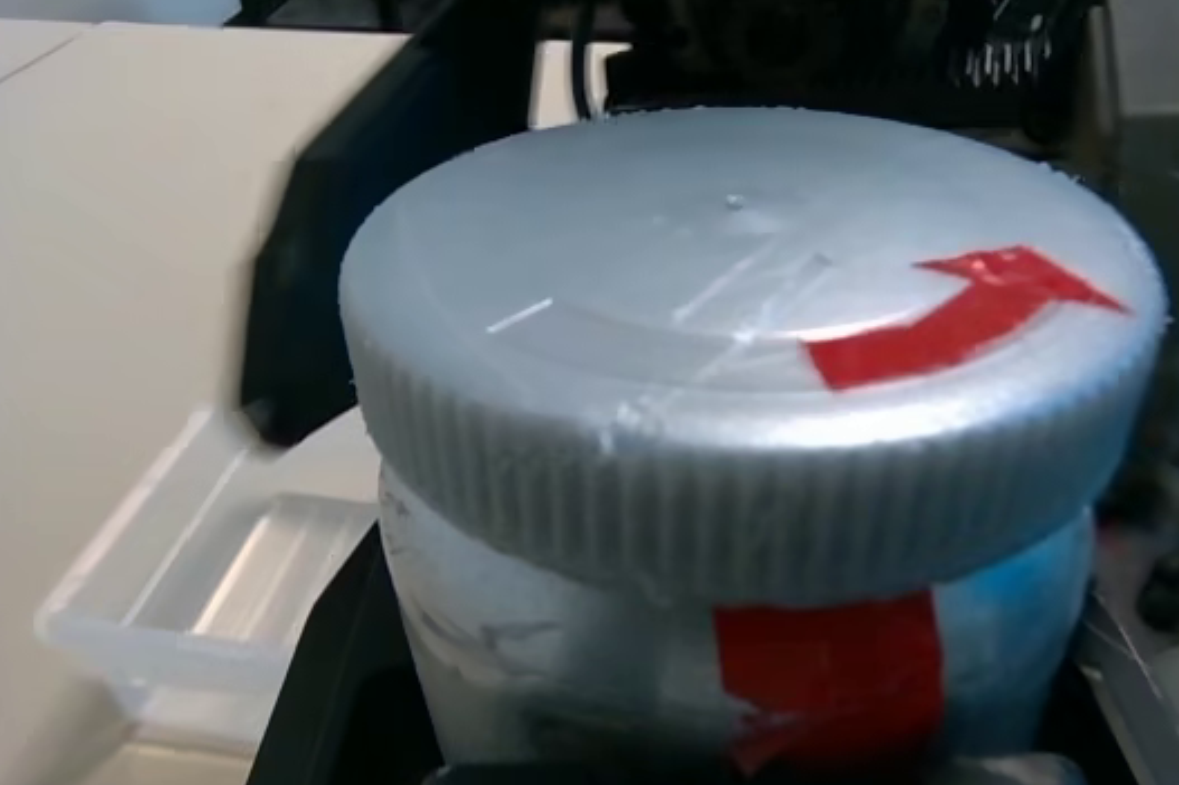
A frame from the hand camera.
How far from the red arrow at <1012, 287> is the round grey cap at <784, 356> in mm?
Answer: 19 millimetres.
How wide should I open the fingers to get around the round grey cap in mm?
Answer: 55 millimetres.
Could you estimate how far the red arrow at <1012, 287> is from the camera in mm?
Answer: 62 millimetres.
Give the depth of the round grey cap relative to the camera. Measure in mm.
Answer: 56 millimetres.
